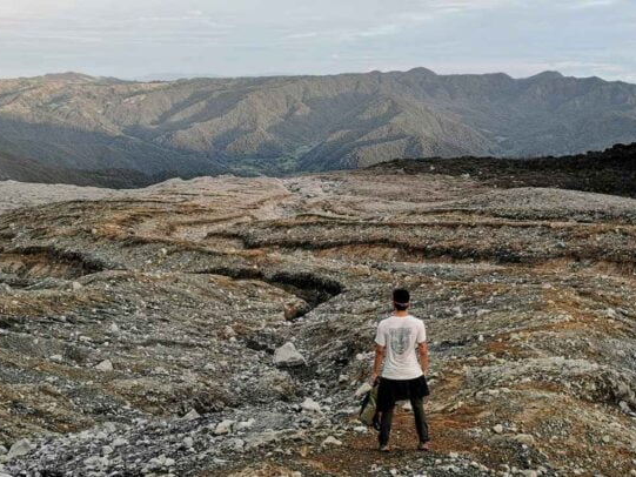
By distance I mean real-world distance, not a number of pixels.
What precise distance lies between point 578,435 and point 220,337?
1692 cm

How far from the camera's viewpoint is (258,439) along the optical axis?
13611 mm

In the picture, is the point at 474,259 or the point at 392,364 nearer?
the point at 392,364

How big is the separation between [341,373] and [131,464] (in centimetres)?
1012

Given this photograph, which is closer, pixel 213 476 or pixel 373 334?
pixel 213 476

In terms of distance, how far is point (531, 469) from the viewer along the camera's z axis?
12.3m

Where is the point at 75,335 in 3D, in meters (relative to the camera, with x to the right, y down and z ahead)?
(-9.03, 3.62, 24.82)

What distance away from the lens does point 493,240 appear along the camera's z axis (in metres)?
42.6

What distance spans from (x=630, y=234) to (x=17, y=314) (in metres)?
32.1

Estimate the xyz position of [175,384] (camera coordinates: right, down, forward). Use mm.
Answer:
(-4429, 4566, 20628)

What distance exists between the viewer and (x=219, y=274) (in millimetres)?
40411

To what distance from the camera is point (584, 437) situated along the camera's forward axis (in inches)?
539

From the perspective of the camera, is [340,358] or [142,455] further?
[340,358]

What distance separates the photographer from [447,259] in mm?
41995

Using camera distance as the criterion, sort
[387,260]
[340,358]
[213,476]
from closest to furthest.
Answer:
[213,476], [340,358], [387,260]

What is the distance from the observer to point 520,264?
38.4m

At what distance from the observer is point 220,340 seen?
27321mm

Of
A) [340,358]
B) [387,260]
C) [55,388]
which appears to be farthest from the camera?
[387,260]

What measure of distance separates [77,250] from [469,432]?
42264 millimetres

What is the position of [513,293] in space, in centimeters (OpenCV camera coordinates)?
(786, 220, 2617)

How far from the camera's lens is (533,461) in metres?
12.6

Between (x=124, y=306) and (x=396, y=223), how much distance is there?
1014 inches

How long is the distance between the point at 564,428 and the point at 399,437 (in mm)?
3582
